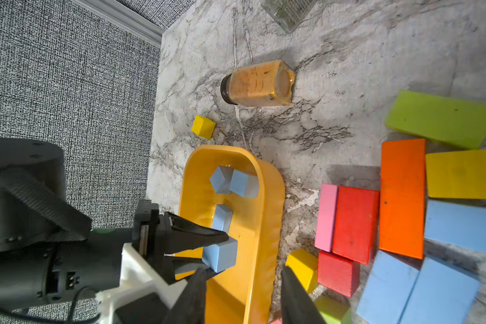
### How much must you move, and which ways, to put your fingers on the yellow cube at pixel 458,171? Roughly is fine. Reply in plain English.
I'd say 15 cm to the right, 3 cm up and 6 cm forward.

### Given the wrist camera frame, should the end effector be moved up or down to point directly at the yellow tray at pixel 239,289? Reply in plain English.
Go down to aim at the yellow tray at pixel 239,289.

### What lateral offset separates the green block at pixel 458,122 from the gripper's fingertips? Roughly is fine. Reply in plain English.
16 cm to the right, more or less.

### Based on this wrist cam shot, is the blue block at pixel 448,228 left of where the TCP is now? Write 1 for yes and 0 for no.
0

